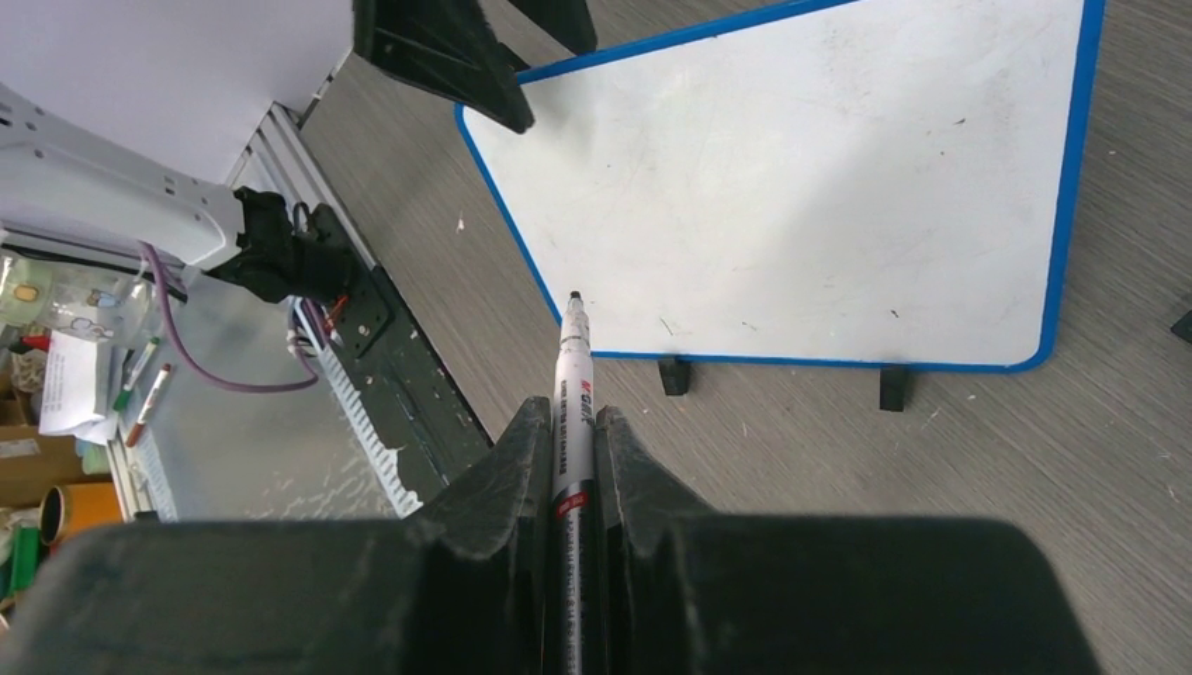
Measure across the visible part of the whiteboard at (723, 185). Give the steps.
Physical size: about 29.8 cm
Endpoints: (489, 185), (1074, 185)
Size in pixels = 1074 - 489 = 585 px
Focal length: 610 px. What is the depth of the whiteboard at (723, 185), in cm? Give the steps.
Distance from the camera = focal length * physical size / size in pixels = 610 * 29.8 / 585 = 31.1 cm
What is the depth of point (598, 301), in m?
0.42
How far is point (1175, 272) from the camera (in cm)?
31.2
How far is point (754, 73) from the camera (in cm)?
27.1
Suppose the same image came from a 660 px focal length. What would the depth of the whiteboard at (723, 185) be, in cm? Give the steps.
Distance from the camera = focal length * physical size / size in pixels = 660 * 29.8 / 585 = 33.6 cm
